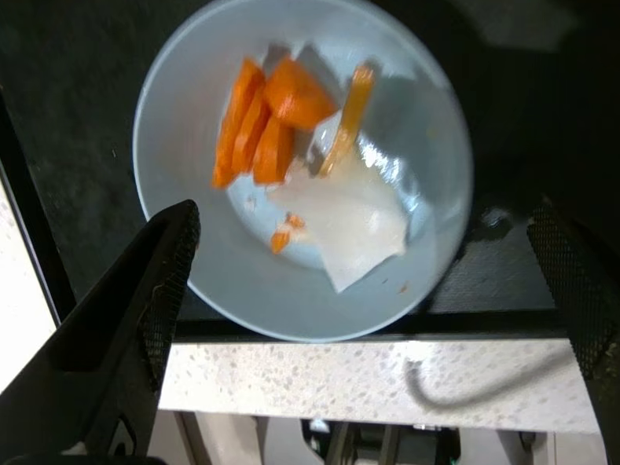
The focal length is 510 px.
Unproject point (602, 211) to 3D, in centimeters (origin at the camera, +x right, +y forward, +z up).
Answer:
(11.1, 18.8, 0.8)

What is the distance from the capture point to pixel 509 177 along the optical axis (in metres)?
0.195

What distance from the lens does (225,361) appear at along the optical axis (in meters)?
0.274

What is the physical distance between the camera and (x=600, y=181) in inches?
7.28

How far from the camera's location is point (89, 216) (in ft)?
0.873

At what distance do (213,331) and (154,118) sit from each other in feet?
0.380

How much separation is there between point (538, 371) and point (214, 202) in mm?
160

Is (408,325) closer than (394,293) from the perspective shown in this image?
No

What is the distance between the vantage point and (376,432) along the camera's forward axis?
1.002 meters

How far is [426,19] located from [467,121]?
4.1cm

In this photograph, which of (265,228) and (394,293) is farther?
(265,228)

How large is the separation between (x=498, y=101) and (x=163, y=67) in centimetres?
12.2

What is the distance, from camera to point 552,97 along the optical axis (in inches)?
7.15

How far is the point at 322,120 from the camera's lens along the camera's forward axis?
0.195m

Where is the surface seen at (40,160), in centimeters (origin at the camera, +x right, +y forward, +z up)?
(-13.8, 26.4, 3.7)

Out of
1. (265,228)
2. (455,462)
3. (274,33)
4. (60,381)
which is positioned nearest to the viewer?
(60,381)

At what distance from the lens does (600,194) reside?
186 mm

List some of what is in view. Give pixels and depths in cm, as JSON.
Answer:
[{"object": "tray", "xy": [607, 71], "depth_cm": 17.4}, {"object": "scraps", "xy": [263, 126], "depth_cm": 18.9}, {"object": "dish", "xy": [215, 282], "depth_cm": 20.5}]
